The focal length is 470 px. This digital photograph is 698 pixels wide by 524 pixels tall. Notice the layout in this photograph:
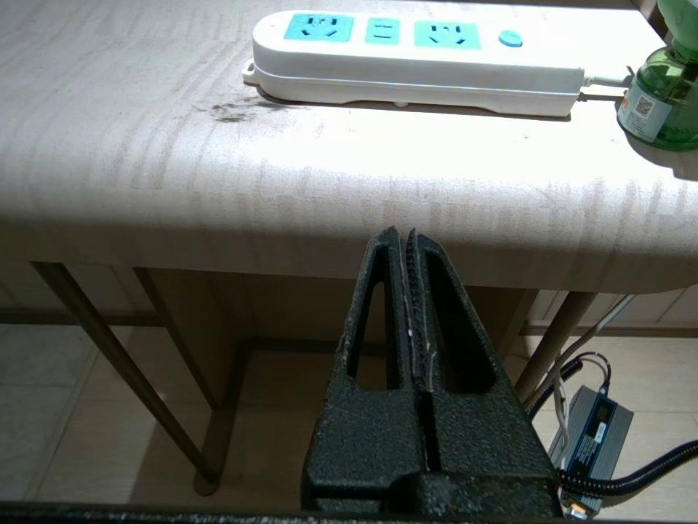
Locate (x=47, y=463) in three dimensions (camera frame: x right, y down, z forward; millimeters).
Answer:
(-541, 362, 849)

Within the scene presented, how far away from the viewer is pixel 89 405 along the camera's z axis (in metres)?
0.915

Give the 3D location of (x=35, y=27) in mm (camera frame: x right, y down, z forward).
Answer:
(-182, -137, 276)

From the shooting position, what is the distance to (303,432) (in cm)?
88.9

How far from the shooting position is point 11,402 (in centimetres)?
92.8

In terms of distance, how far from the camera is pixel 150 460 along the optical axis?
2.760 feet

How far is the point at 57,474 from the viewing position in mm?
837

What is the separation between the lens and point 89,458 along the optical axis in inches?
33.45

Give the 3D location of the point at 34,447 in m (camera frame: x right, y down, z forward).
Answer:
(-0.576, 0.340, 0.867)

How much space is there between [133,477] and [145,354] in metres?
0.264

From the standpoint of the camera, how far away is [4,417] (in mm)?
908

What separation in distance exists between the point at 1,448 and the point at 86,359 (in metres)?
0.203

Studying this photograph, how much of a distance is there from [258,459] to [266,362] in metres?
0.199

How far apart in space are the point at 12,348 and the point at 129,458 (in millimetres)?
398

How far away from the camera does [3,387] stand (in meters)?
0.951

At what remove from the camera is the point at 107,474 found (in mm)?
830
